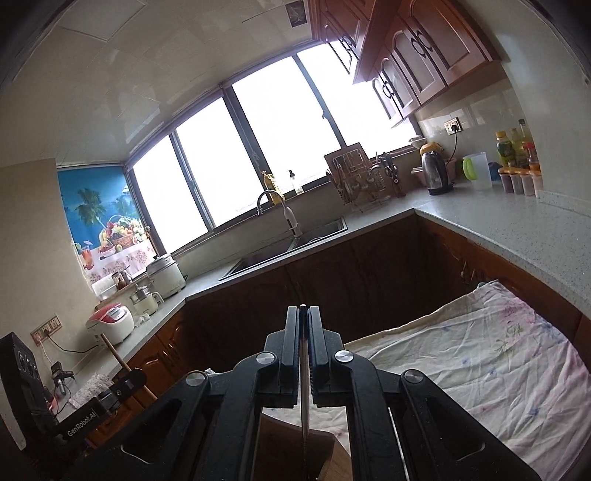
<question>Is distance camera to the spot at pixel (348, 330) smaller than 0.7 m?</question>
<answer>No</answer>
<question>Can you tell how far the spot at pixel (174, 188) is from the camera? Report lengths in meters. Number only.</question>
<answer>1.89</answer>
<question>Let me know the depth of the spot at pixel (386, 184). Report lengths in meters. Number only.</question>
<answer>1.34</answer>
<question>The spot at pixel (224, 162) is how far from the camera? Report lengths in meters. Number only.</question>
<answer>1.79</answer>
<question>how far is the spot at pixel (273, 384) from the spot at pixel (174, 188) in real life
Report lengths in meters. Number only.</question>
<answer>2.28</answer>
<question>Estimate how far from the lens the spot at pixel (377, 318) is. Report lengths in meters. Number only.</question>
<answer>1.20</answer>
